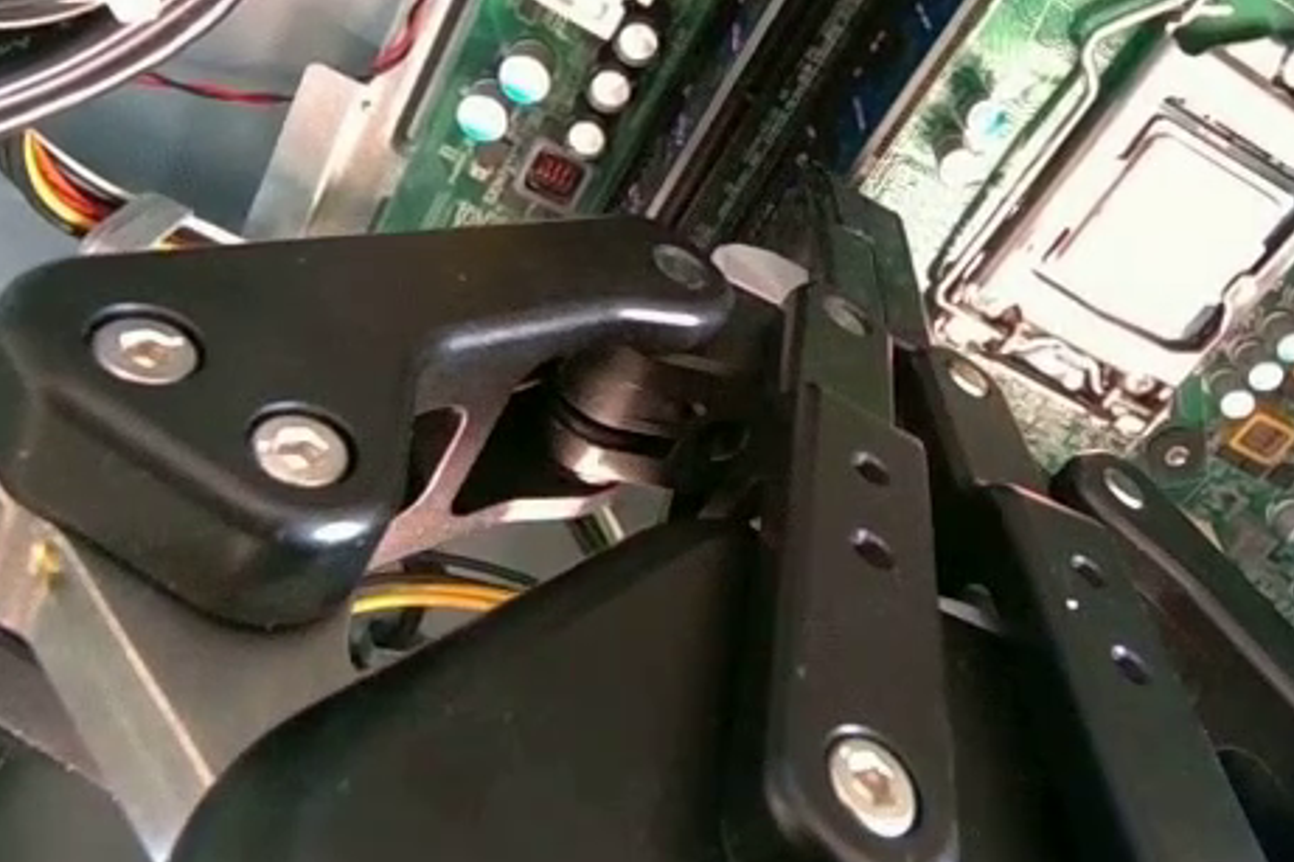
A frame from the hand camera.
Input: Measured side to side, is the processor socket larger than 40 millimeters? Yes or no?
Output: yes
